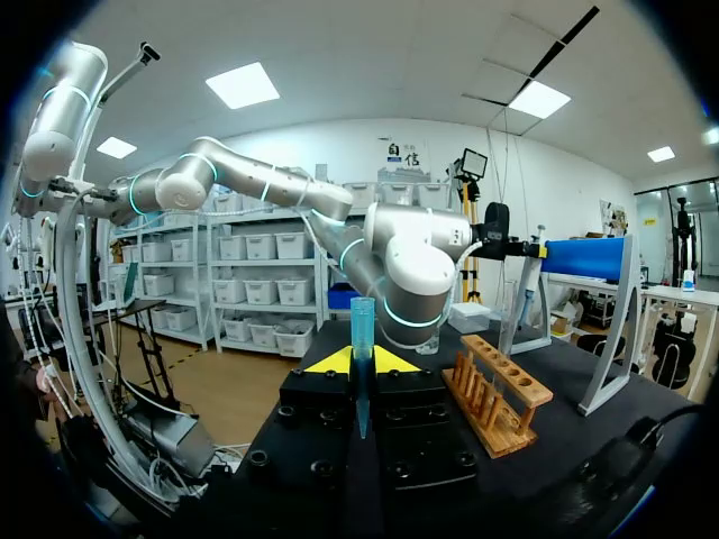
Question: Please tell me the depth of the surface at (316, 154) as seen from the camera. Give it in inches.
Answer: The camera is 98.3 inches from the surface at (316, 154).

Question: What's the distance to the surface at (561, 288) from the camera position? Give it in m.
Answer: I'd say 2.422 metres.

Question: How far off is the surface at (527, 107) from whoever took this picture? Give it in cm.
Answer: That's 173.6 centimetres.

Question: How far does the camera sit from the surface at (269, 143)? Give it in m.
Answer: It's about 2.502 metres away.

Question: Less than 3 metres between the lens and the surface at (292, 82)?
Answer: Yes.

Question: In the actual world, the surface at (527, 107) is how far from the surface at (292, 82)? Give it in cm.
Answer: That's roughly 250.4 centimetres.

